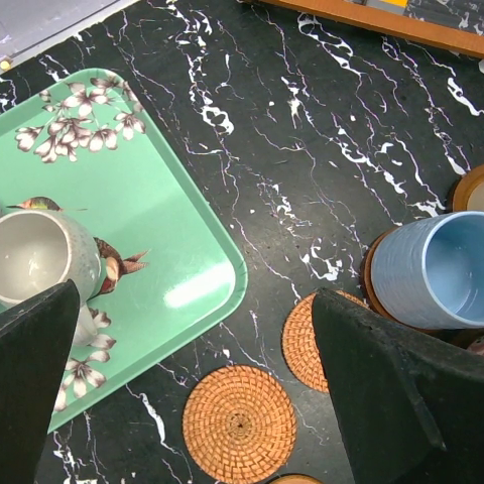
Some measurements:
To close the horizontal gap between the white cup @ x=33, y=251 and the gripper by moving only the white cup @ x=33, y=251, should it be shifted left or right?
right
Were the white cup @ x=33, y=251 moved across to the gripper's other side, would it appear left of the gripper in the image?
no
